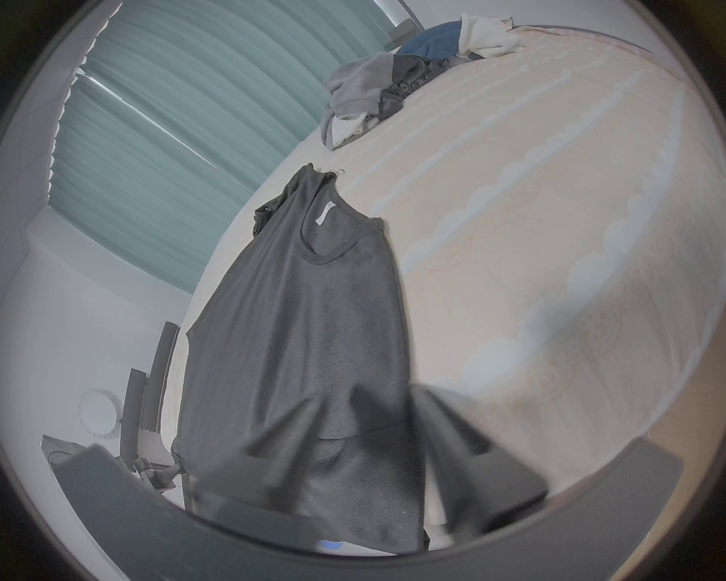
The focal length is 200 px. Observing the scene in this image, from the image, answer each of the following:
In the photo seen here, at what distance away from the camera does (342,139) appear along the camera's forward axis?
317mm

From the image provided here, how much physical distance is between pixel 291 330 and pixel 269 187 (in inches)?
32.01

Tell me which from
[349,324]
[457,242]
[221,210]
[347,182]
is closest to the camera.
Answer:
[457,242]

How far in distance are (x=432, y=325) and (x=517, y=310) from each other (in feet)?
0.131

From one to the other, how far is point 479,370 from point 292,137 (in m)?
1.733

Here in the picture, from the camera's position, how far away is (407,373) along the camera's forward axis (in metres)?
0.089

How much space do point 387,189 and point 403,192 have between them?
0.022 m

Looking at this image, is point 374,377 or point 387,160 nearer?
point 374,377

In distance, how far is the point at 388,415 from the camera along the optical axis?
0.069m

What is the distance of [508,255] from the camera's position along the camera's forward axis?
8.2 cm

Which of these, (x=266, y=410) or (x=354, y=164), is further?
(x=354, y=164)

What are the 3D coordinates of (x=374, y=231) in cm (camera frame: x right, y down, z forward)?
(0.9, -4.5, 14.4)

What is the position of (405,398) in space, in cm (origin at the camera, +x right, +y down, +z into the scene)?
(1.8, 4.6, 7.6)

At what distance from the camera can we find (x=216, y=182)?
1.273m

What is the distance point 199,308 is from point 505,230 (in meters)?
0.833

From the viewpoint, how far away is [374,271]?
0.128 meters

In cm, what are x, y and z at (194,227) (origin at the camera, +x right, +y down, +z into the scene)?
(-164.4, -61.7, 149.8)

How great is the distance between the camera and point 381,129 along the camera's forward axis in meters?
0.261

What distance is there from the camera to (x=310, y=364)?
0.423 ft

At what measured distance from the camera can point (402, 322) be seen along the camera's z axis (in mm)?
101

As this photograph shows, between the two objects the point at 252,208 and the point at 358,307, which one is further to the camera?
the point at 252,208

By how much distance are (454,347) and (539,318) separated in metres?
0.039

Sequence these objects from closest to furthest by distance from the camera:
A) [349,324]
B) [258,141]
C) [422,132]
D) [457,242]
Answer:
[457,242]
[349,324]
[422,132]
[258,141]
